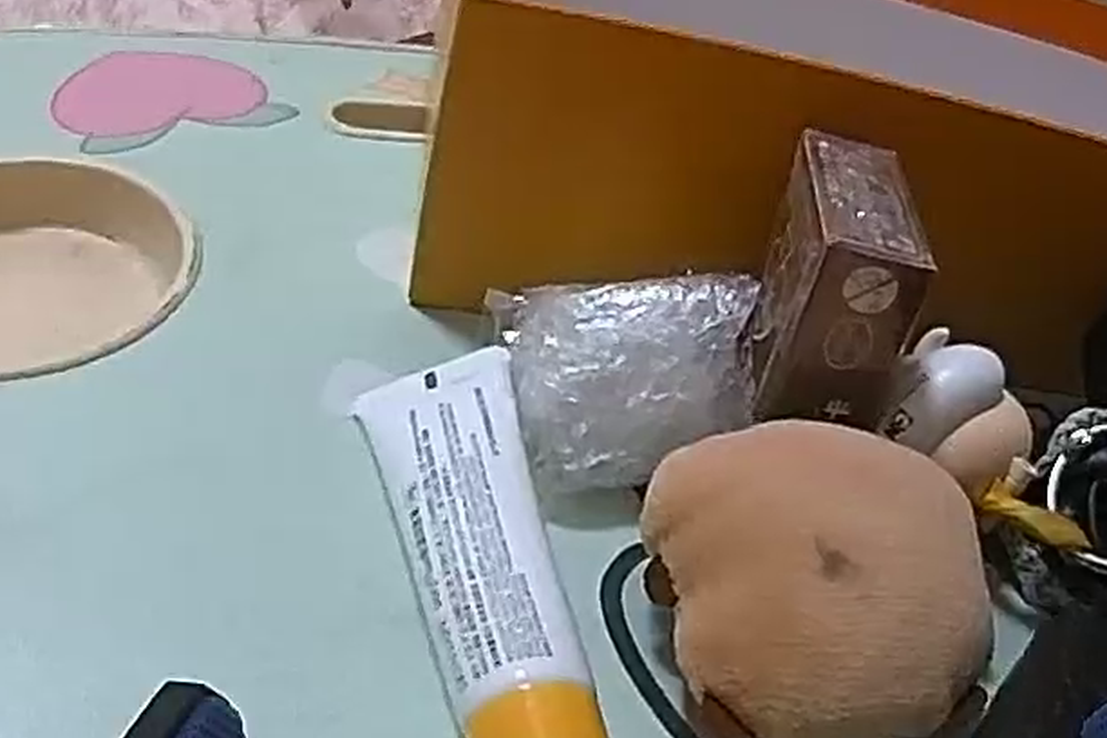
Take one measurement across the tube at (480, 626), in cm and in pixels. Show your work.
Physical span ≈ 2.0 cm
Endpoints: (428, 644), (566, 598)
Span in the image = sqrt((566 - 428)^2 + (644 - 598)^2) = 145 px
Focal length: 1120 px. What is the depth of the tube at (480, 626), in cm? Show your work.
Distance from the camera = focal length * physical span / span in the image = 1120 * 2.0 / 145 = 15.4 cm
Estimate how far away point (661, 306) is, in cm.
18.0
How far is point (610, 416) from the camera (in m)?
0.177
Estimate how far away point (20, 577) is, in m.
0.141
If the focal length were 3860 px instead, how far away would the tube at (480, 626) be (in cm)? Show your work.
Distance from the camera = focal length * physical span / span in the image = 3860 * 2.0 / 145 = 53.2 cm
